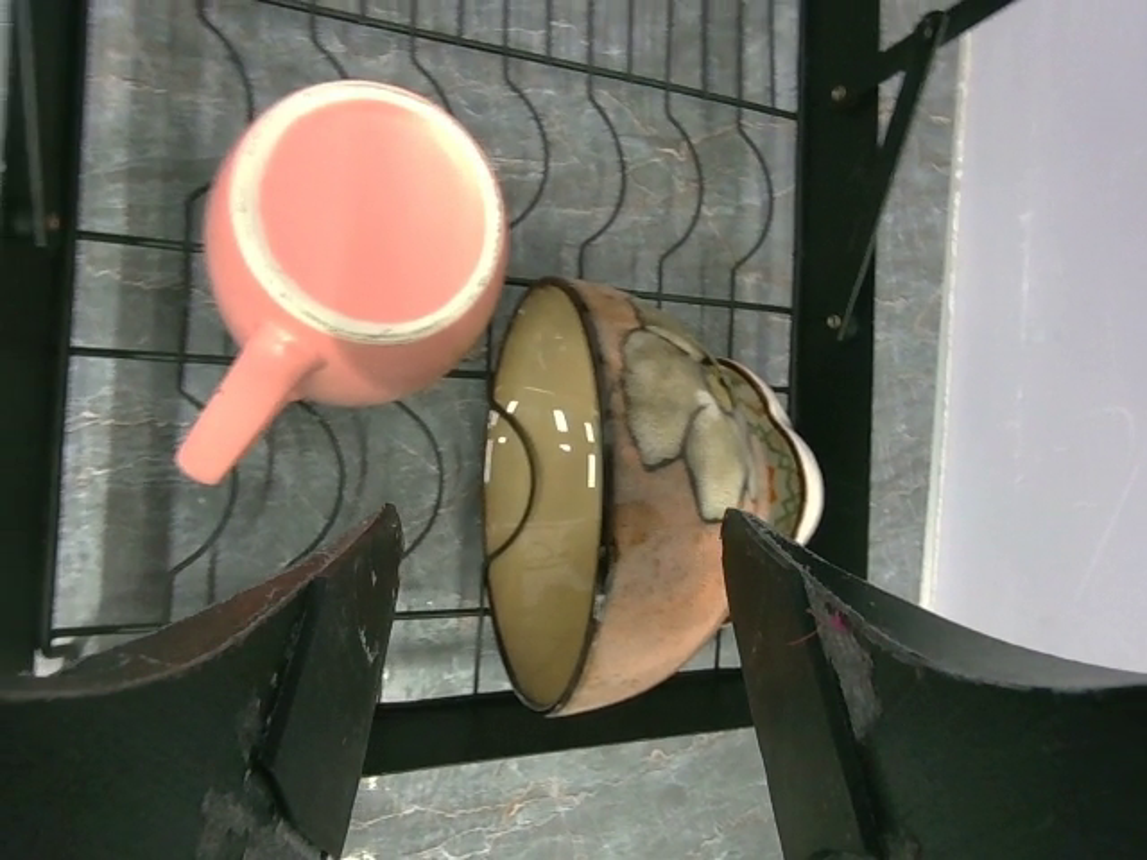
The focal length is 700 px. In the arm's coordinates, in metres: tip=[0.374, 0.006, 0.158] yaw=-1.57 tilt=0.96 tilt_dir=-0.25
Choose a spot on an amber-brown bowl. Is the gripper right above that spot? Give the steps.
Amber-brown bowl: at (628, 438)
Going straight down, the gripper lands at: (444, 499)
Error right in the picture ≈ 0.018 m
Error up in the picture ≈ 0.020 m
Picture right, in the arm's axes = (cos(yaw), sin(yaw)) = (cos(-1.57), sin(-1.57)) = (0.001, -1.000)
Picture up, in the arm's axes = (-sin(yaw), cos(yaw)) = (1.000, 0.001)
Move = error right · picture right + error up · picture up = 0.018 · (0.001, -1.000) + 0.020 · (1.000, 0.001) = (0.020, -0.018) m
Goal = tip + move = (0.374, 0.006) + (0.020, -0.018) = (0.394, -0.012) m
Length of the move = √(0.020² + (-0.018)²) = 0.027 m
Lined up (within 0.02 m)? 0.027 ≥ 0.02, so no
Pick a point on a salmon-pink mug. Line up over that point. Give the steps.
Salmon-pink mug: at (355, 240)
Going straight down, the gripper lands at: (444, 499)
Error right in the picture ≈ -0.042 m
Error up in the picture ≈ 0.062 m
Picture right, in the arm's axes = (cos(yaw), sin(yaw)) = (cos(-1.57), sin(-1.57)) = (0.001, -1.000)
Picture up, in the arm's axes = (-sin(yaw), cos(yaw)) = (1.000, 0.001)
Move = error right · picture right + error up · picture up = -0.042 · (0.001, -1.000) + 0.062 · (1.000, 0.001) = (0.062, 0.042) m
Goal = tip + move = (0.374, 0.006) + (0.062, 0.042) = (0.436, 0.048) m
Length of the move = √(0.062² + 0.042²) = 0.075 m
Already lined up (within 0.02 m)? 0.075 ≥ 0.02, so no
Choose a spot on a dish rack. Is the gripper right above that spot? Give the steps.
Dish rack: at (664, 174)
Going straight down, the gripper lands at: (444, 499)
Error right in the picture ≈ 0.098 m
Error up in the picture ≈ 0.146 m
Picture right, in the arm's axes = (cos(yaw), sin(yaw)) = (cos(-1.57), sin(-1.57)) = (0.001, -1.000)
Picture up, in the arm's axes = (-sin(yaw), cos(yaw)) = (1.000, 0.001)
Move = error right · picture right + error up · picture up = 0.098 · (0.001, -1.000) + 0.146 · (1.000, 0.001) = (0.146, -0.098) m
Goal = tip + move = (0.374, 0.006) + (0.146, -0.098) = (0.520, -0.092) m
Length of the move = √(0.146² + (-0.098)²) = 0.176 m
Lined up (within 0.02 m)? 0.176 ≥ 0.02, so no
